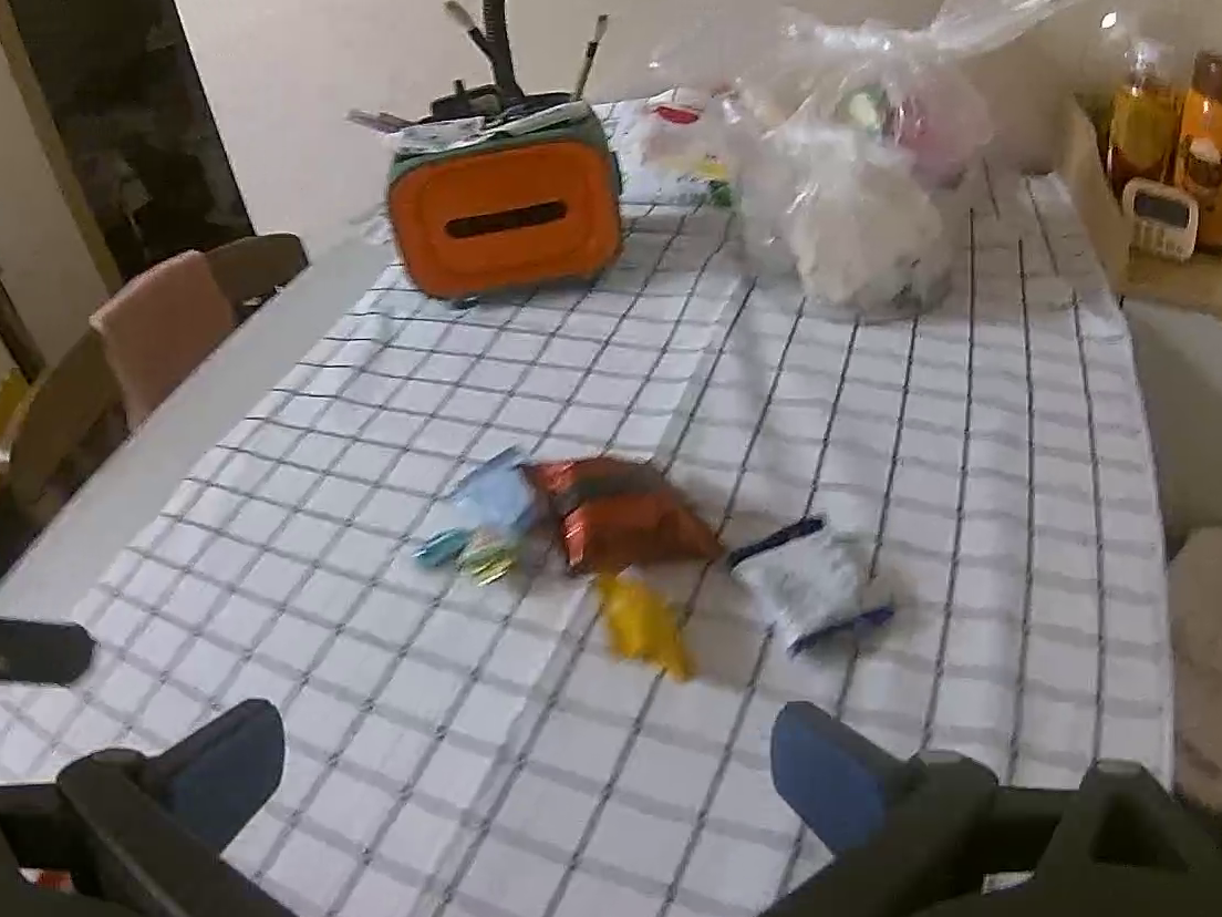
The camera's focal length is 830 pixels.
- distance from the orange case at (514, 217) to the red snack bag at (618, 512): 12.9 in
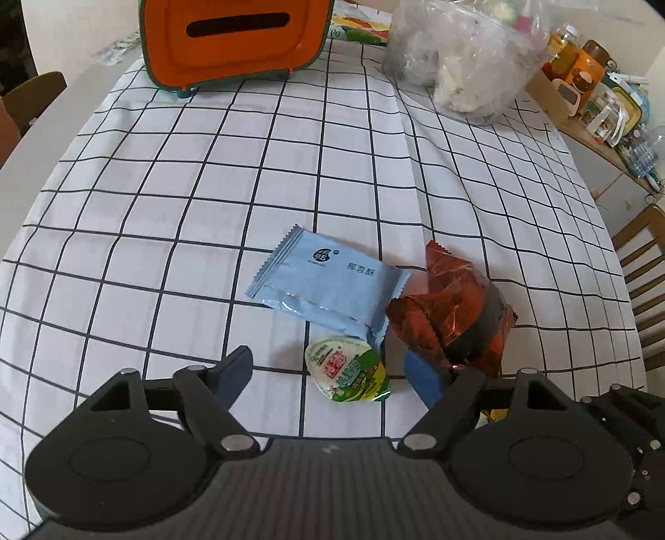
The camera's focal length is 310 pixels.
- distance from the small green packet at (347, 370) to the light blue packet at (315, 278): 2.3 in
